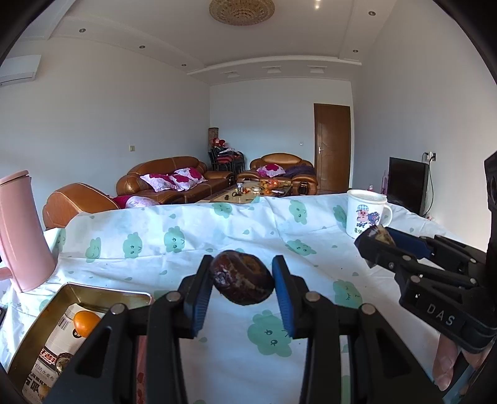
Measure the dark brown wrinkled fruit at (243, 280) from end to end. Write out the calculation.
True size ~ 3.6 cm
Edge pixels: (220, 252), (261, 302)
Size in the image = sqrt((261 - 220)**2 + (302 - 252)**2) = 65 px
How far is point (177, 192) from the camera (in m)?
2.347
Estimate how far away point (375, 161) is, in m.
2.625
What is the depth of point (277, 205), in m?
0.435
